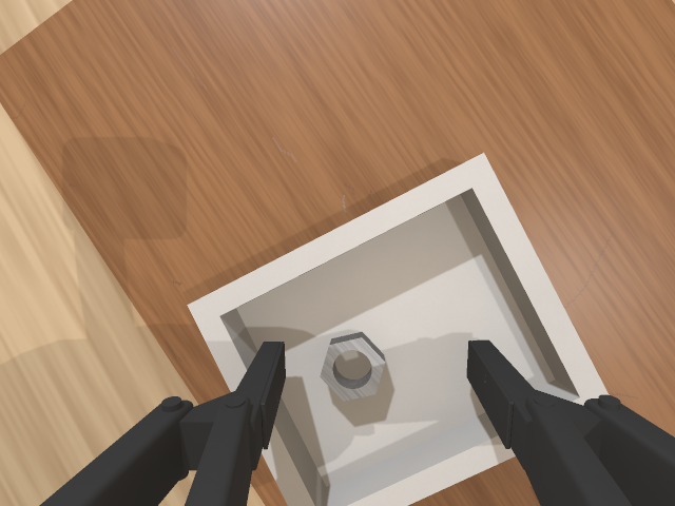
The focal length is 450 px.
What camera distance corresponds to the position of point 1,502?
171 mm

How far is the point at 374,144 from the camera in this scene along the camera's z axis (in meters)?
0.16

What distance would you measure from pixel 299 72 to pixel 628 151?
0.384ft

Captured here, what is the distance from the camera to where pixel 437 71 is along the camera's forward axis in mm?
157

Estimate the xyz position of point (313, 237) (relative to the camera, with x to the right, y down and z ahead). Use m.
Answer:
(-0.009, -0.005, 0.161)

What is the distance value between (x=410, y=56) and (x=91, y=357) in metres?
0.16

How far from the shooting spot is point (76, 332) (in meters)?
0.17

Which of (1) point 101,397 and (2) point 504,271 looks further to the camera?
(1) point 101,397

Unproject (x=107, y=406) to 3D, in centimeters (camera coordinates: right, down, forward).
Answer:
(-8.6, 5.8, 16.8)

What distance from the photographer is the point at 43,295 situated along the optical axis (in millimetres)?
168

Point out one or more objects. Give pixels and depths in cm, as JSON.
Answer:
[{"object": "tray", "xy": [417, 331], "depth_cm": 15.6}, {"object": "nut", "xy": [348, 385], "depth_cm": 15.1}]

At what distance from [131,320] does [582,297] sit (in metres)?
0.16

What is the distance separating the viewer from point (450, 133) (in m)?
0.16

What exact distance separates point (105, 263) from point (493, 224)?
13.7 cm

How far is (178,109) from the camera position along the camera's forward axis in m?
0.16

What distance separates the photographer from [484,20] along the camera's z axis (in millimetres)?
155
